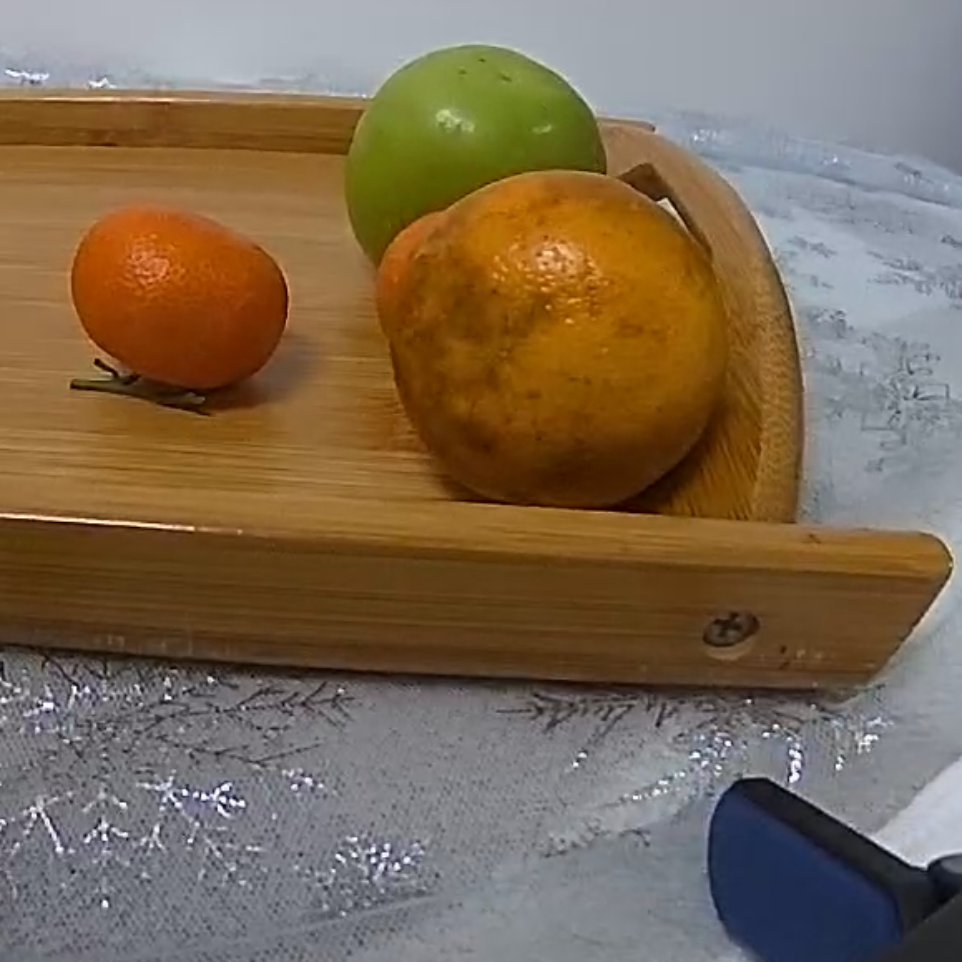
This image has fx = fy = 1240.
Input: Please determine how far apart the orange @ (x=180, y=298) and the green apple @ (x=467, y=118) are. (in cm) No need to be exact. Leave out the unit.
Output: 8
Input: How wide must the gripper open to fit around the orange @ (x=180, y=298)? (in cm) No need to be exact. Leave out the unit.
Output: 4
Input: For the orange @ (x=180, y=298) and the green apple, which is farther from the camera?
Output: green apple
